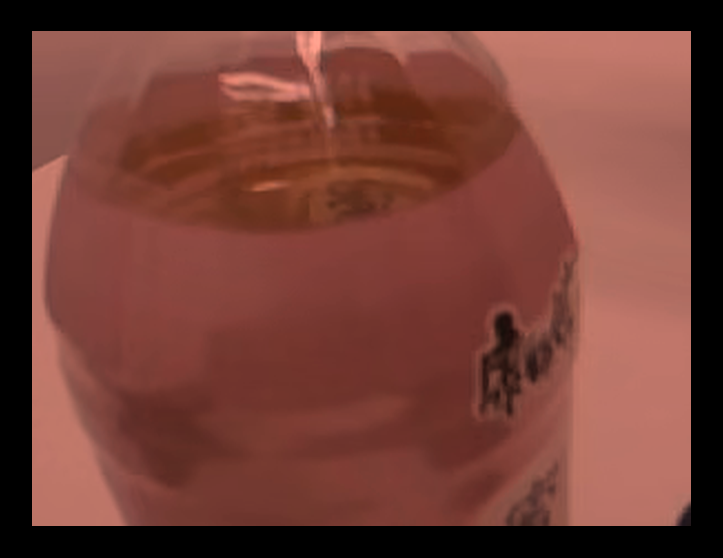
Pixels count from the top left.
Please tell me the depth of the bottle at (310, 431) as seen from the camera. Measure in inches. The z-distance from the camera to the bottle at (310, 431) is 4.2 inches.
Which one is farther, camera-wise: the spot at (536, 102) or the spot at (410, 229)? Depth comparison of the spot at (536, 102) and the spot at (410, 229): the farther is the spot at (536, 102).
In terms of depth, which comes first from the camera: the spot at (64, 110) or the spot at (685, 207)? Of the spot at (685, 207) and the spot at (64, 110), the one nearer the lens is the spot at (685, 207).
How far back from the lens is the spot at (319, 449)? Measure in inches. The distance between the lens and the spot at (319, 449) is 4.2 inches.
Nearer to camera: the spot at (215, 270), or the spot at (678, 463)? When the spot at (215, 270) and the spot at (678, 463) are compared by distance to the camera, the closer is the spot at (215, 270).
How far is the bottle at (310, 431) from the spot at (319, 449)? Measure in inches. Going straight from the bottle at (310, 431) to the spot at (319, 449) covers 0.1 inches.
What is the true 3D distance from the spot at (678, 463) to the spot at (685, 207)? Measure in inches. The distance separating the spot at (678, 463) and the spot at (685, 207) is roughly 5.9 inches.
